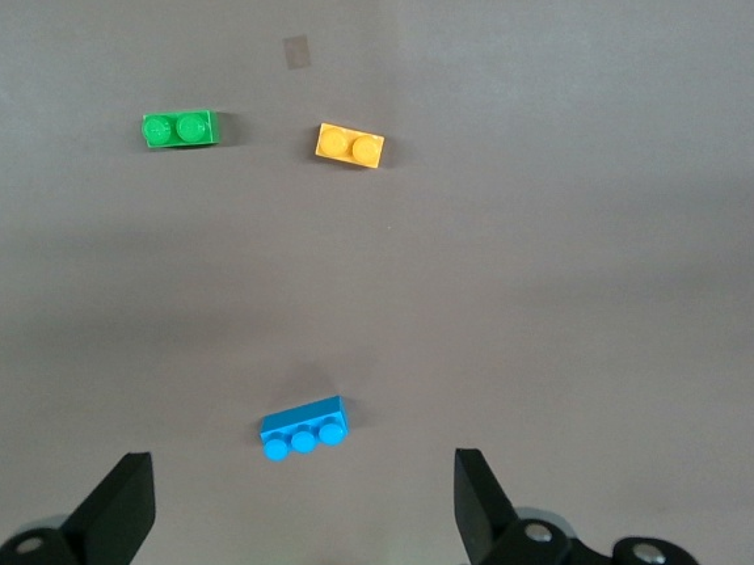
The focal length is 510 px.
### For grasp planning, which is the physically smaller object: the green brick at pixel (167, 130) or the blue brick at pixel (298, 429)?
the green brick

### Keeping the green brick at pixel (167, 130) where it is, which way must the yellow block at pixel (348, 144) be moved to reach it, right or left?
left

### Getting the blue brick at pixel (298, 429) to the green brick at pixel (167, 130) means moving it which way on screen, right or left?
left

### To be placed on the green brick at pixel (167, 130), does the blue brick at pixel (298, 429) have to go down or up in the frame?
up

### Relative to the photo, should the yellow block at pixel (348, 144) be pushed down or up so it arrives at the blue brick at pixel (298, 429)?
down

